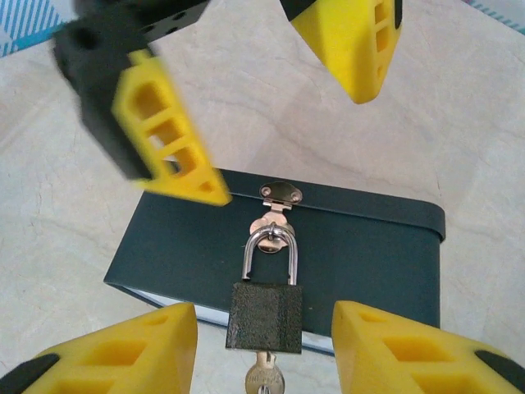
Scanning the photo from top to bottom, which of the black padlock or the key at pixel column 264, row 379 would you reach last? the key
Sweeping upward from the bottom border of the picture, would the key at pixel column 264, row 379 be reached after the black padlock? no
